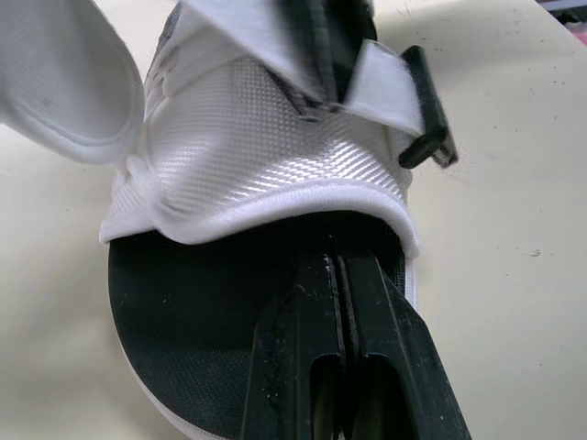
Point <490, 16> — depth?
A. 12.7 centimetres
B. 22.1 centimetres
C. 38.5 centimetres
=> B
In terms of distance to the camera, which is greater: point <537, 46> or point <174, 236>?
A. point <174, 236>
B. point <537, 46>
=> B
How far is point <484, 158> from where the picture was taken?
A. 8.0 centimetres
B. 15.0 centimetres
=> B
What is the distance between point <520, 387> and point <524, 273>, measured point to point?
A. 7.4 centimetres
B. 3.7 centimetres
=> B
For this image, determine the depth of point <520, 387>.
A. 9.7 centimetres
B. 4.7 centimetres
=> A
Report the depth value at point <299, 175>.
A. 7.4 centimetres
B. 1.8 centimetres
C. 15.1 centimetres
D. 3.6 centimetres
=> A
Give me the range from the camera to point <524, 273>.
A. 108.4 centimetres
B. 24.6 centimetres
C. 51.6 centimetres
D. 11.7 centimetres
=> D
